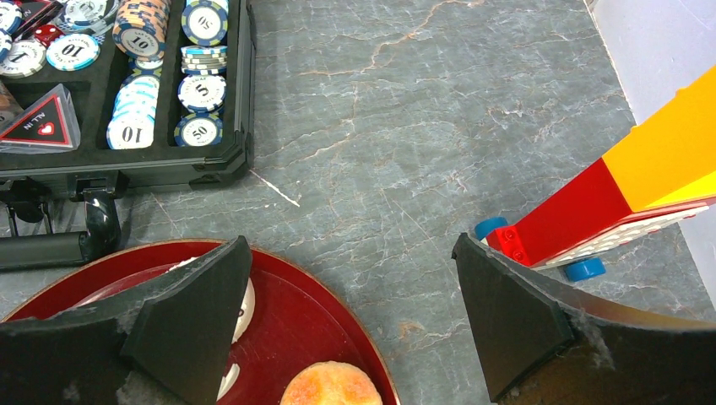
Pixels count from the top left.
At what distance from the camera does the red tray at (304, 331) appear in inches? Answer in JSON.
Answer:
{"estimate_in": 10.6}
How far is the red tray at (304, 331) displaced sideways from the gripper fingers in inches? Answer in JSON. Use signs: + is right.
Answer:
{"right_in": -1.4}
